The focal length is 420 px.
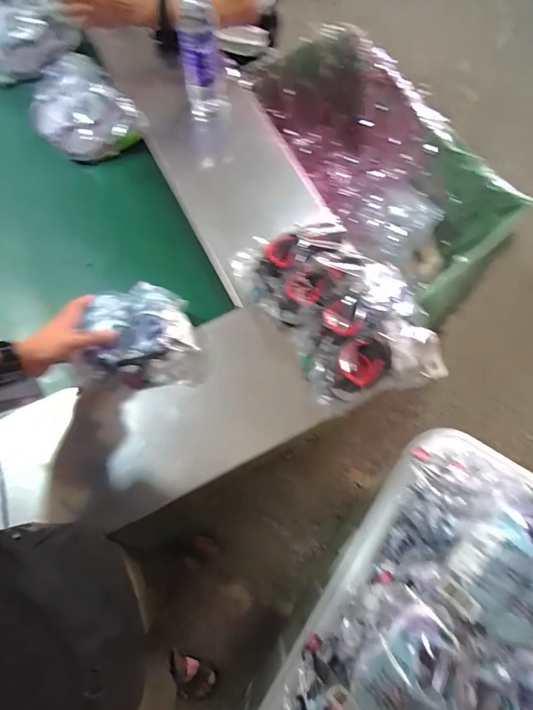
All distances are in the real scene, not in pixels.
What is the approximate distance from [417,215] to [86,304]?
33.65 inches

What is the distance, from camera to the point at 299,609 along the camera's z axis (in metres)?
1.211

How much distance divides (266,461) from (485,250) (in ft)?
2.765

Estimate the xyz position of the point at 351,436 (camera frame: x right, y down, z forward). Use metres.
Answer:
(0.291, 0.279, 1.425)

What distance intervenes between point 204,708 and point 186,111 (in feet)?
5.035

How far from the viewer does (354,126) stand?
3.959 ft

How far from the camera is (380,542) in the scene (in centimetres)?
68.4

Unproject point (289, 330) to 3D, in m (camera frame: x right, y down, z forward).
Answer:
(0.039, -0.042, 0.725)

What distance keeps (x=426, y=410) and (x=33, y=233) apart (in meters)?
1.193

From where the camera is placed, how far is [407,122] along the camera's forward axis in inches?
41.46

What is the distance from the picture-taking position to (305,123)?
3.905 ft

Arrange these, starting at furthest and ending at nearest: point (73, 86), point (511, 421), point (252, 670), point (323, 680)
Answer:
1. point (511, 421)
2. point (252, 670)
3. point (73, 86)
4. point (323, 680)

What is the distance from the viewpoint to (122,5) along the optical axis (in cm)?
83.2

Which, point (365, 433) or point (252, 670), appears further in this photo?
point (365, 433)

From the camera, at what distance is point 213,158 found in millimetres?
943

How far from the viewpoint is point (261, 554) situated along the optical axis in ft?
4.246

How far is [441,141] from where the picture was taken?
1000 mm

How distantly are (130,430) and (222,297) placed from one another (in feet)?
0.927

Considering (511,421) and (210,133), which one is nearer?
(210,133)

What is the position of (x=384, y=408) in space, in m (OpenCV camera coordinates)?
(0.418, 0.190, 1.489)

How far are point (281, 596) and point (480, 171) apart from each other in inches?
49.39

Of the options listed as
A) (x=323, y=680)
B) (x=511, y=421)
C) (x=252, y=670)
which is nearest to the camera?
(x=323, y=680)

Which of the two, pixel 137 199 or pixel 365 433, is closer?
pixel 137 199
